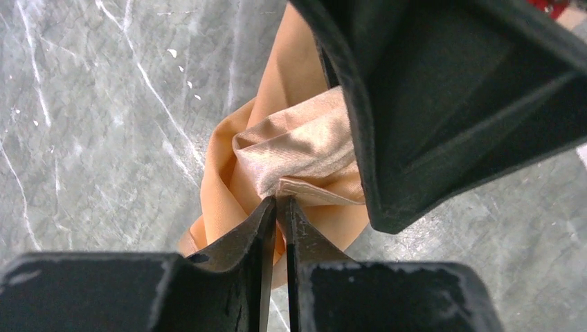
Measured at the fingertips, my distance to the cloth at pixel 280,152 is 31 millimetres.
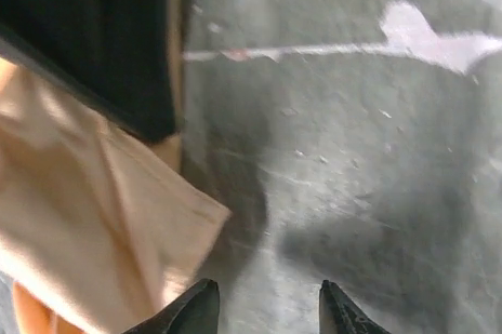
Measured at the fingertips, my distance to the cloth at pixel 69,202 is 64 millimetres.
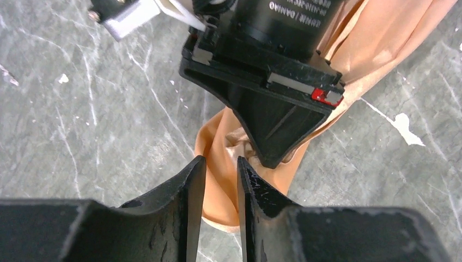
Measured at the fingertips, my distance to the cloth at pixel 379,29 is 153 millimetres.
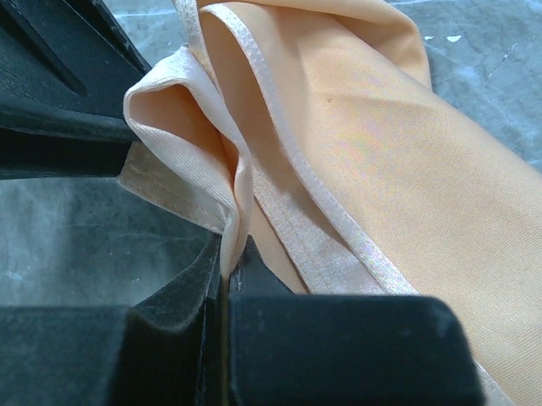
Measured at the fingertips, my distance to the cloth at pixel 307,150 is 49 millimetres.
